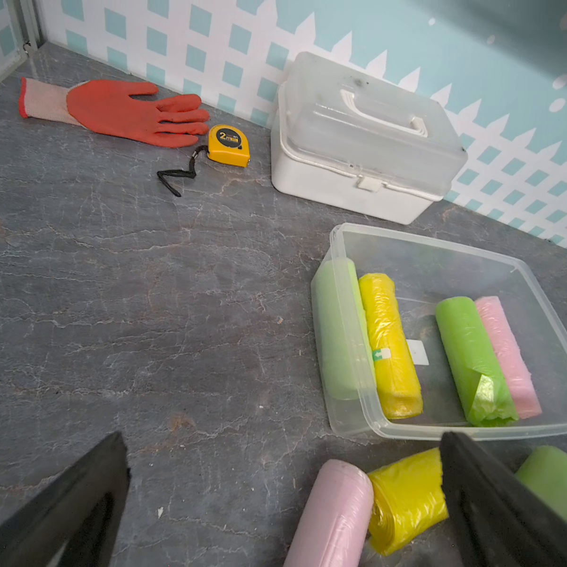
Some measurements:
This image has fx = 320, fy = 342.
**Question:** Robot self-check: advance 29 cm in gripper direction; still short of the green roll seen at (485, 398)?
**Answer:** no

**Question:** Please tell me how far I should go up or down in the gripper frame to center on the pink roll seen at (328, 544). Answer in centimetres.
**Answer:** The gripper's vertical error to the pink roll seen at (328, 544), expressed in its own frame, is 17.4 cm down.

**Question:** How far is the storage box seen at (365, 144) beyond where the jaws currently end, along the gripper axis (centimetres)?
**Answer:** About 37.2 cm, forward only.

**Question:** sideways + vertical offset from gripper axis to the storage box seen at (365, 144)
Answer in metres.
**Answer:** You'd move 0.110 m right and 0.044 m up.

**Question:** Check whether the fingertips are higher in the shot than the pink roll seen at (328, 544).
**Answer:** Yes.

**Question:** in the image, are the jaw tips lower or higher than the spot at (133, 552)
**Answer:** In the image, the jaw tips appear higher than the spot at (133, 552).

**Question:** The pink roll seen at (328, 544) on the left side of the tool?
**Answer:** no

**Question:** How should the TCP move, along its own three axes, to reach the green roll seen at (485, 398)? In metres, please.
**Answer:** It's 0.223 m right, 0.180 m down and 0.189 m forward in the gripper's frame.

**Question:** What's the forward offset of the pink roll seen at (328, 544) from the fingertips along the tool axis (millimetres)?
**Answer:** 58 mm in the pointing direction.

